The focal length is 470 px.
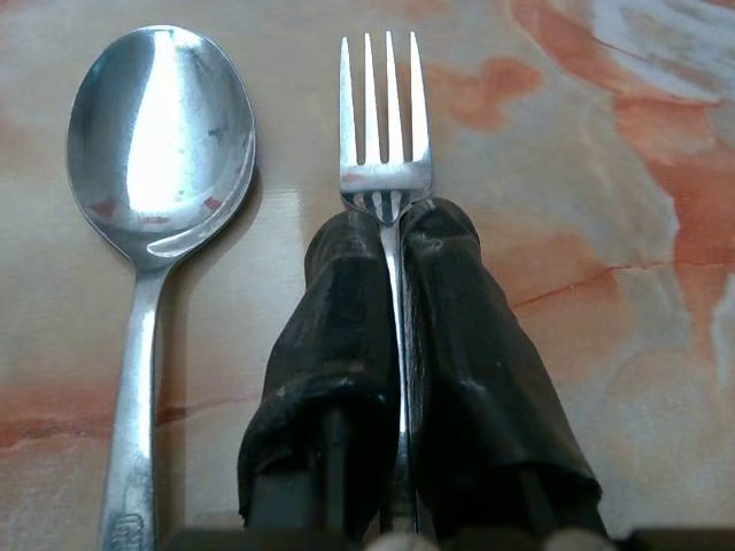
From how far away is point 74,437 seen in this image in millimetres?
79

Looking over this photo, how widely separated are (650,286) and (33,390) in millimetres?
134

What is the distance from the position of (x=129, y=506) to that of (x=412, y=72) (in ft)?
0.410

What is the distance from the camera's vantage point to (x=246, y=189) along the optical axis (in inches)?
4.05

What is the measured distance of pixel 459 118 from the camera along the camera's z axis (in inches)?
5.12

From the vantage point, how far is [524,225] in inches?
4.52

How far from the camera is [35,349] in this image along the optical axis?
86mm

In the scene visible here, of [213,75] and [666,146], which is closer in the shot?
[213,75]

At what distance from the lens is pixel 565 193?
123mm

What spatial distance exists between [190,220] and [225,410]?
4.1 cm

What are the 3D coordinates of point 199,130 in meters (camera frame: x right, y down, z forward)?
(-0.038, -0.032, 0.102)

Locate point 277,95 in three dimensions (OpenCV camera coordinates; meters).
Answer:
(-0.025, -0.049, 0.125)

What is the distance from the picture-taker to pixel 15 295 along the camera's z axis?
91mm

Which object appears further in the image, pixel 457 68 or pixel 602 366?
pixel 457 68

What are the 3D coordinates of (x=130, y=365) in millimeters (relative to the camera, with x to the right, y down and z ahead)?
(-43, 17, 84)

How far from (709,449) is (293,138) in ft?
0.380

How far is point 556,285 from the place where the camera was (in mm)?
108

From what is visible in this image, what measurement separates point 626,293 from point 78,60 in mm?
158

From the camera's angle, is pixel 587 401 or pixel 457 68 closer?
pixel 587 401

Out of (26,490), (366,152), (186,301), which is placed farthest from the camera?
(366,152)

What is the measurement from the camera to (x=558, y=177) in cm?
12.5

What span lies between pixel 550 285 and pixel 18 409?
0.110 m

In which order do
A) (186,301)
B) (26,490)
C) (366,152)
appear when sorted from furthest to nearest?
1. (366,152)
2. (186,301)
3. (26,490)
